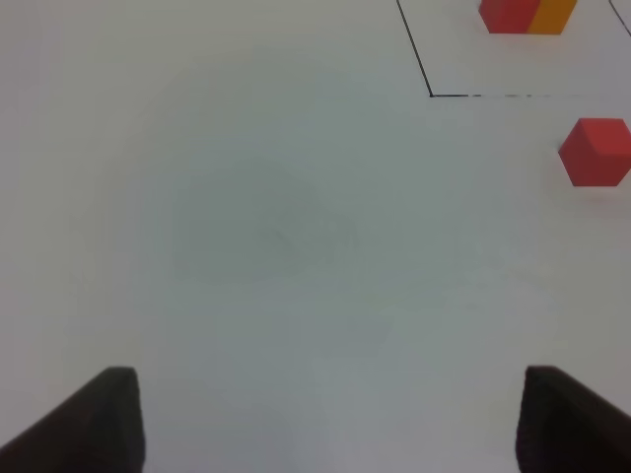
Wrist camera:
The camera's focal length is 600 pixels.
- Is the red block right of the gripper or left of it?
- right
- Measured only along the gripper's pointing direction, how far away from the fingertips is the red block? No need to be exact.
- 35 cm
